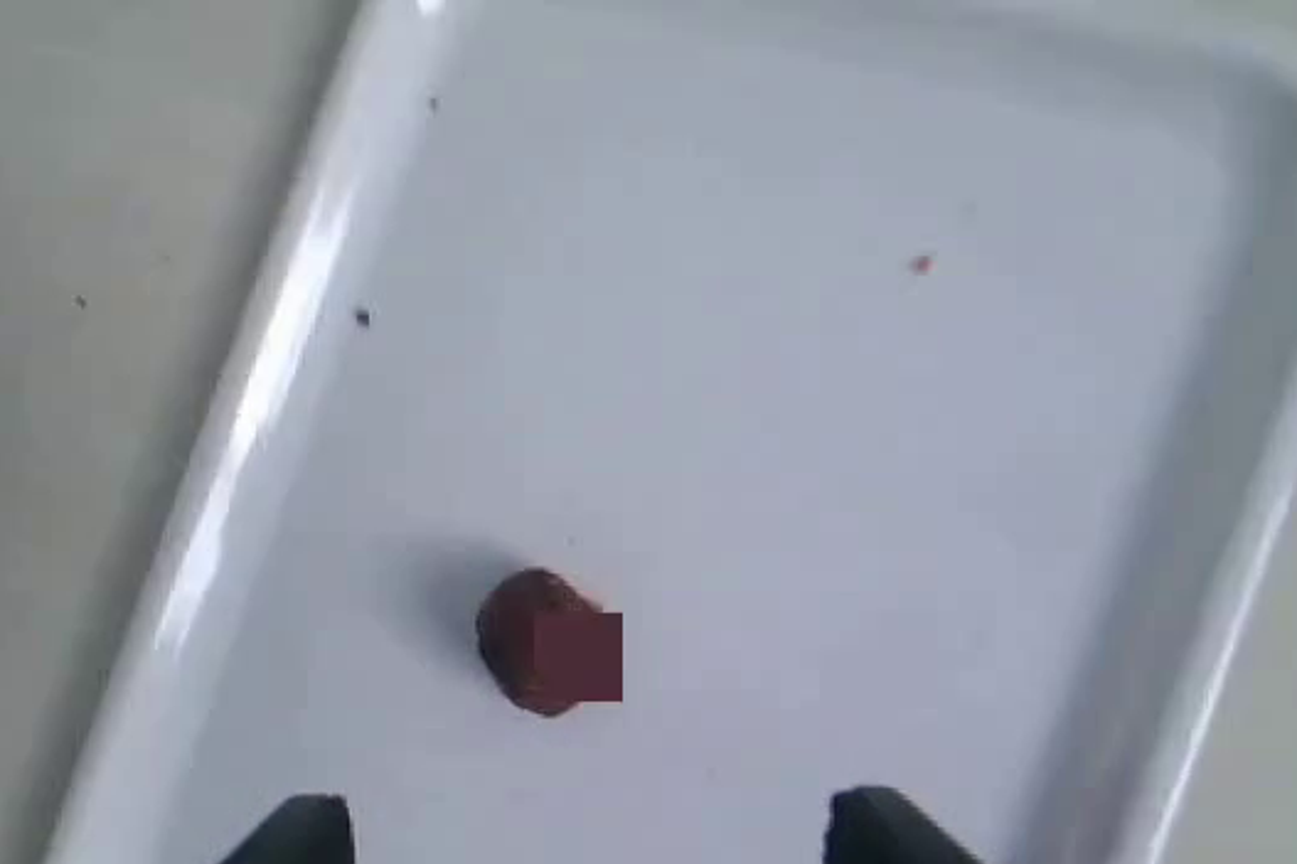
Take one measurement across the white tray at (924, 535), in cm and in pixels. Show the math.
Real size: about 19.3 cm
Edges: (220, 394), (1193, 752)
Size in the image = sqrt((1193 - 220)^2 + (752 - 394)^2) = 1037 px
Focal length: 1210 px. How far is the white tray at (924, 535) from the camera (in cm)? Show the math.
Distance = focal length * real size / size in the image = 1210 * 19.3 / 1037 = 22.5 cm
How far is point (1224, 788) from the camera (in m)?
0.202
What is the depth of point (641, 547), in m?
0.232
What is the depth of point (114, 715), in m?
0.257
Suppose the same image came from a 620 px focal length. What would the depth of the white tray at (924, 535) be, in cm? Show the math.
Distance = focal length * real size / size in the image = 620 * 19.3 / 1037 = 11.5 cm
